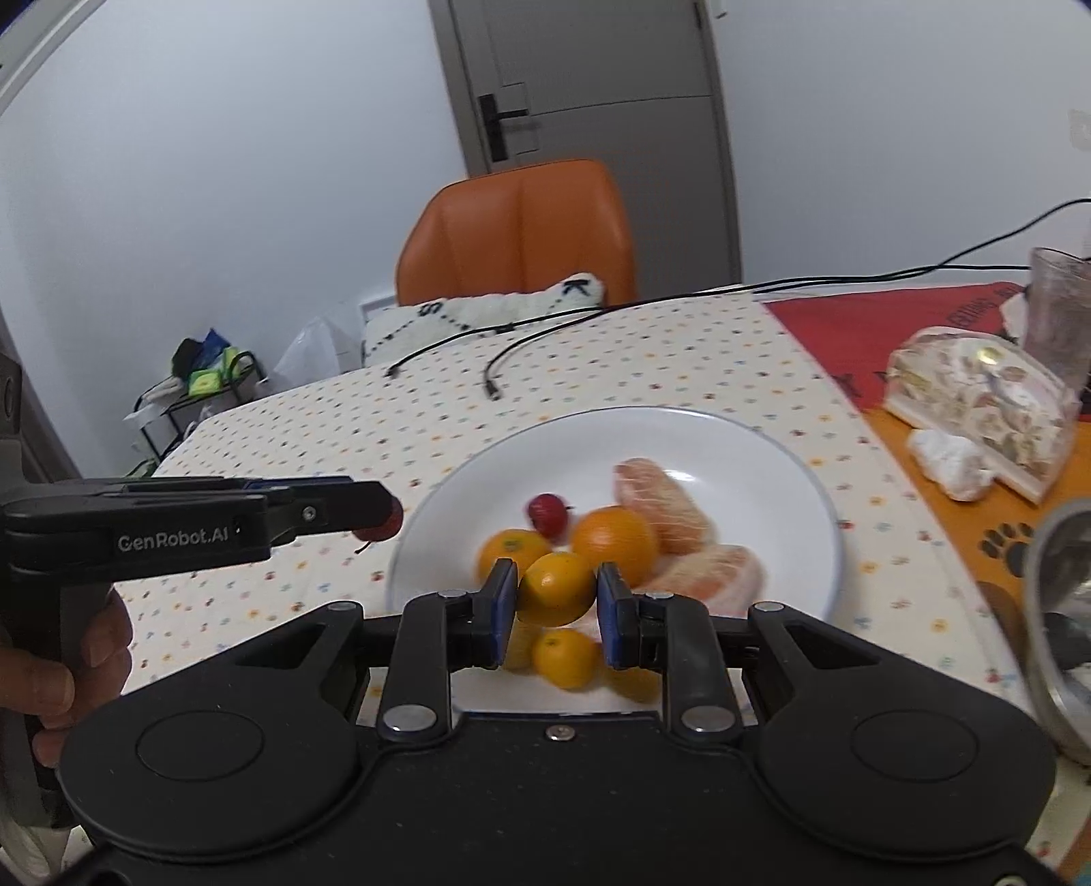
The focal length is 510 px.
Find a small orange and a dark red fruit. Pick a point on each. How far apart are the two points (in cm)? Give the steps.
Small orange: at (615, 533), depth ≈ 22.0 cm
Dark red fruit: at (547, 512), depth ≈ 26.4 cm
Difference in the image plane ≈ 3.1 cm
Depth difference = 26.4 - 22.0 = 4.4 cm
Total distance = √(difference in the image plane² + depth difference²) = √(3.1² + 4.4²) = 5.4 cm
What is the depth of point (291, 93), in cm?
123.1
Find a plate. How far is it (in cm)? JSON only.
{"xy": [763, 503], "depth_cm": 24.0}
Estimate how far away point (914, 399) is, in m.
0.284
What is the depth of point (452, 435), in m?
0.398
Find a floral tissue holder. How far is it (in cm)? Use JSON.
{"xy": [960, 382], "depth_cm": 24.5}
